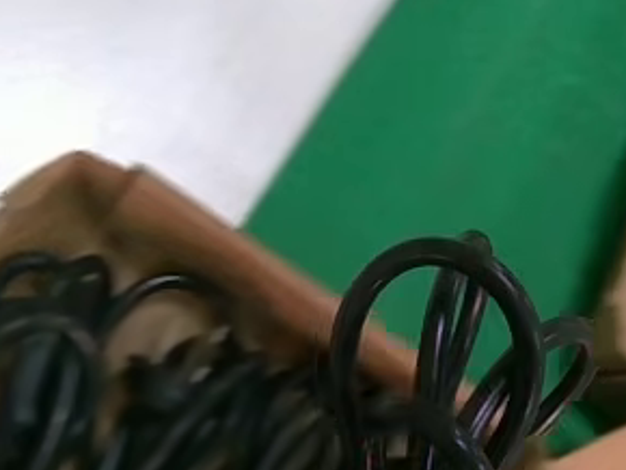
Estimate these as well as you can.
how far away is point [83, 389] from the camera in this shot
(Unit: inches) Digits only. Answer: 11.0
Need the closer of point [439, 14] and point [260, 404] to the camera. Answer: point [260, 404]
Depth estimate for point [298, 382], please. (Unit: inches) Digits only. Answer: 12.4
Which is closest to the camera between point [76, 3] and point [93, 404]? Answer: point [93, 404]
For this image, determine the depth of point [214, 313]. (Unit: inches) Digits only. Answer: 12.7
